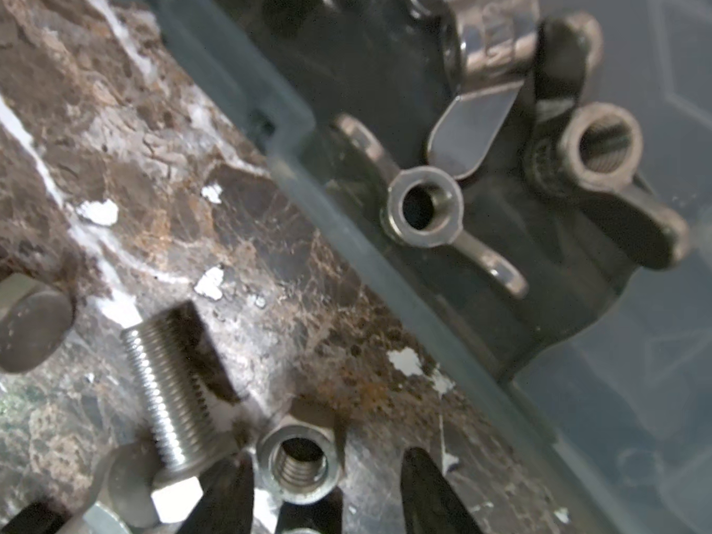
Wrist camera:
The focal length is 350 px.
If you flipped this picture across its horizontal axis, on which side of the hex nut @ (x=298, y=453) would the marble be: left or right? Left.
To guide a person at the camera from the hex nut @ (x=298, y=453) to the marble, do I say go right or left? Left.
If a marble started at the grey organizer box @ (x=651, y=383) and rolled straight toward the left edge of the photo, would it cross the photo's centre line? Yes.
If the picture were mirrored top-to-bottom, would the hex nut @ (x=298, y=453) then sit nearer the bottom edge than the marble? No.
